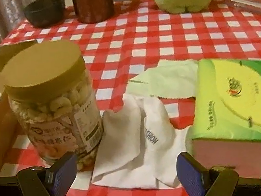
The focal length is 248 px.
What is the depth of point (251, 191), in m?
0.08
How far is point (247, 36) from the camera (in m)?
0.47
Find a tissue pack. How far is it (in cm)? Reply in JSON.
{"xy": [239, 107], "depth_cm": 21.5}
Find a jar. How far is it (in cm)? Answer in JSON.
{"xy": [53, 100], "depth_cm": 23.4}
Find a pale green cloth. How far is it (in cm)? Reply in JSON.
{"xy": [160, 80], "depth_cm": 39.9}
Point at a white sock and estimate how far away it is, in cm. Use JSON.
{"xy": [144, 143], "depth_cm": 28.4}
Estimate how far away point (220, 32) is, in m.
0.50
